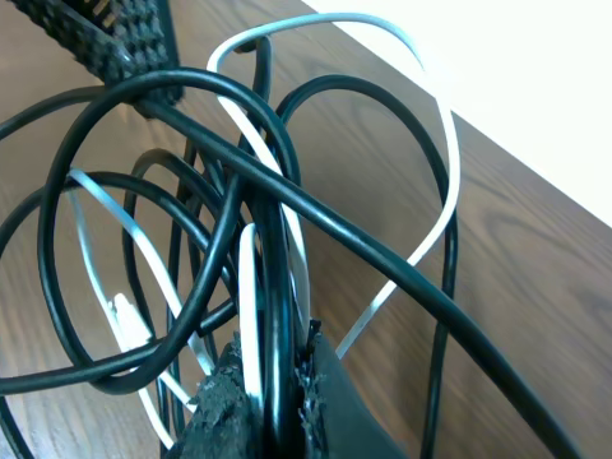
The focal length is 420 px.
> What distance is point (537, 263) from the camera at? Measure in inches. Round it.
16
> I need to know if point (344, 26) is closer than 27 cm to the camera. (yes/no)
no
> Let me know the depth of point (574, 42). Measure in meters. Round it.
0.41
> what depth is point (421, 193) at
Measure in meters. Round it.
0.43
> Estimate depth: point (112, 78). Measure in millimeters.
117
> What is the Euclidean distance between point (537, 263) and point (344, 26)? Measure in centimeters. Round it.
41
